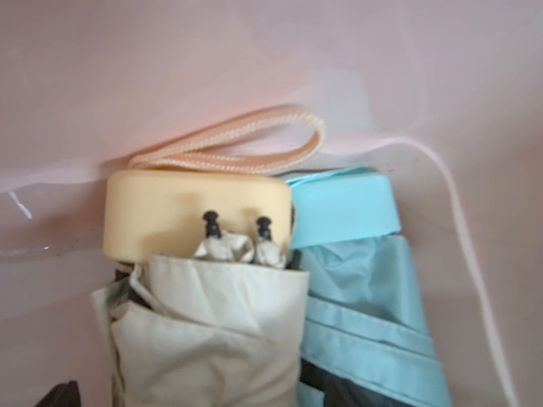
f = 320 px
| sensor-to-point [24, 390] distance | 0.104 m |
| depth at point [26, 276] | 0.111 m |
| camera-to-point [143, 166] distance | 0.086 m |
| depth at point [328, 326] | 0.113 m |
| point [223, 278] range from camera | 0.077 m |
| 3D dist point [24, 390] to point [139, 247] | 0.083 m |
